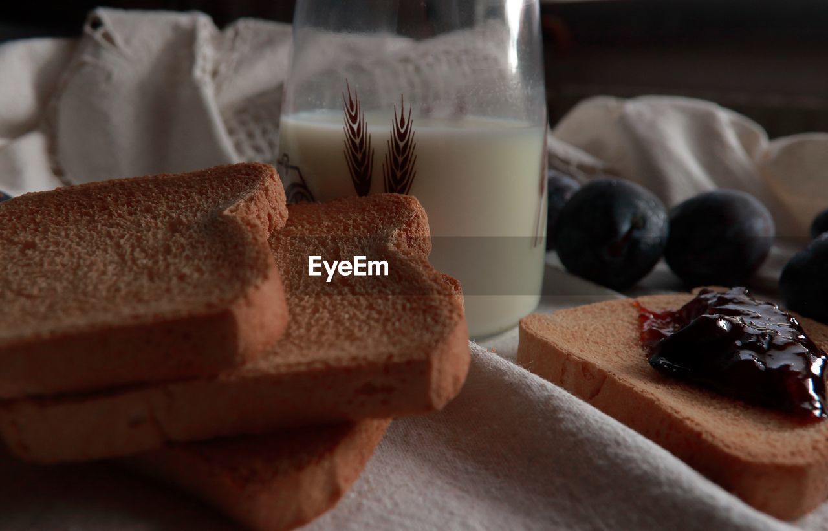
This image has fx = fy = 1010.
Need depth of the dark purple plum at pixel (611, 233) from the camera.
344 millimeters.
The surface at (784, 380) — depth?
237 millimeters.
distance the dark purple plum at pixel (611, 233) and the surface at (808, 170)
148 millimeters.
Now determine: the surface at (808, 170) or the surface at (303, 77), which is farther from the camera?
The surface at (808, 170).
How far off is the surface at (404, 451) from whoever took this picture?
237 millimeters.
